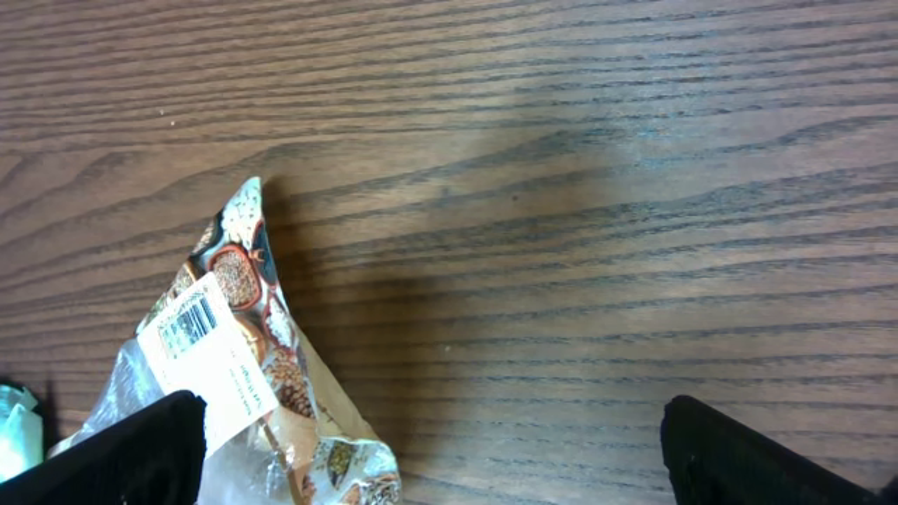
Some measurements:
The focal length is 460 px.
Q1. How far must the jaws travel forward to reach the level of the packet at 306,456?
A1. 2.4 centimeters.

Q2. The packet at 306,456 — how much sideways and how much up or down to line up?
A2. 4.1 centimeters to the left and 3.9 centimeters down.

